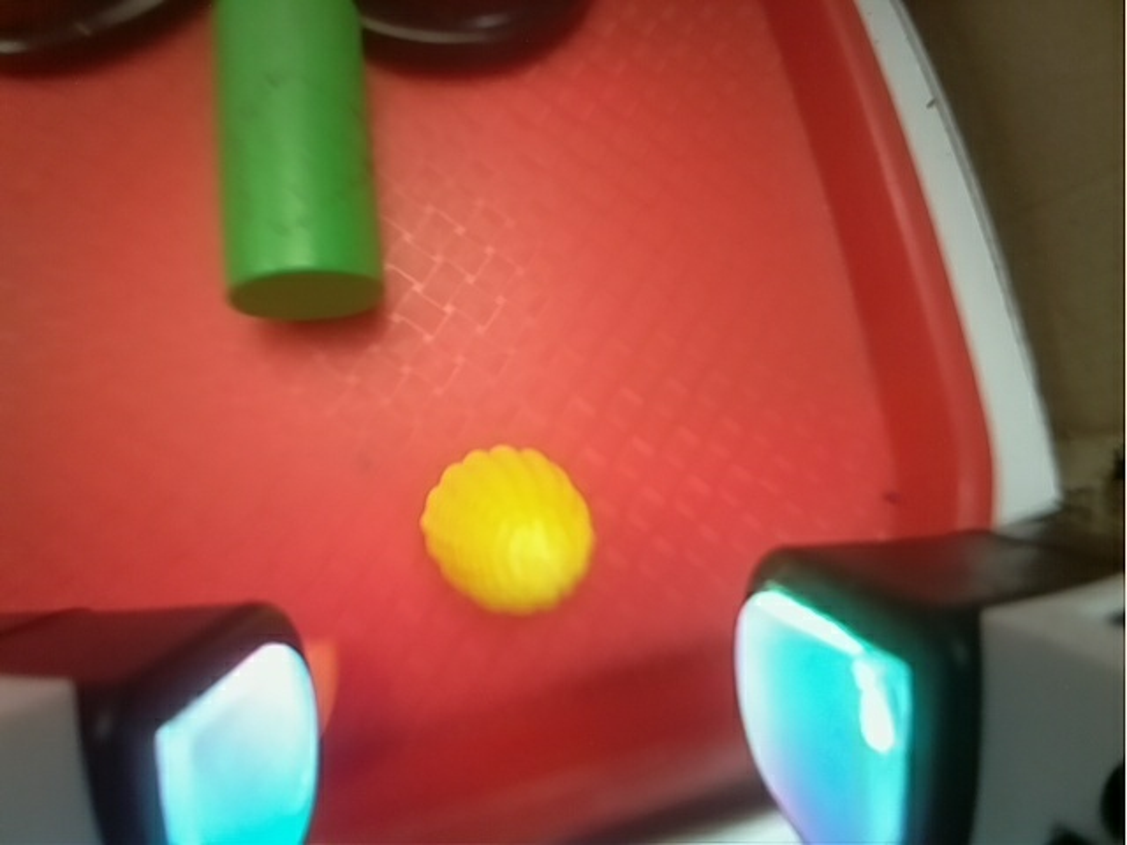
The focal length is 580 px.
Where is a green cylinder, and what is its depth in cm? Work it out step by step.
Location: (294, 157)
Endpoints: (218, 163), (373, 154)
Span in the image = sqrt((373 - 218)^2 + (163 - 154)^2) = 155 px
Actual span ≈ 2.8 cm
Distance from the camera = focal length * actual span / span in the image = 580 * 2.8 / 155 = 10.5 cm
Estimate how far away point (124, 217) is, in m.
0.117
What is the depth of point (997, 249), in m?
0.166
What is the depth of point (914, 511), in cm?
14.2
